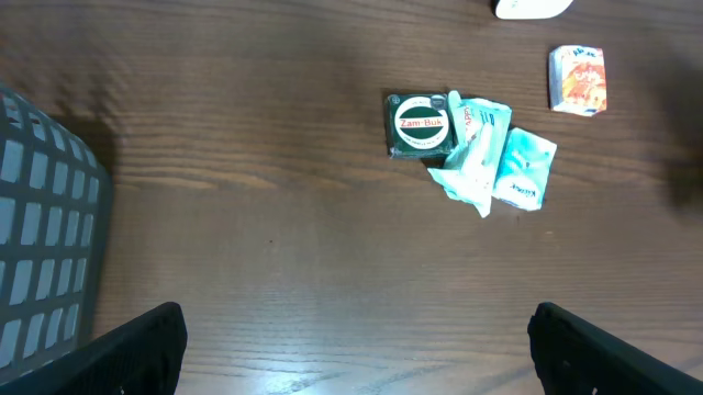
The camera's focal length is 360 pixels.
In an unaltered print of this photo, which half, left or right, should you tell a friend to check for the teal packet @ (x=528, y=157)? Answer: right
For a narrow frame that holds only half the photo, left or right, which half should go in so the teal packet @ (x=528, y=157) is excluded? Answer: left
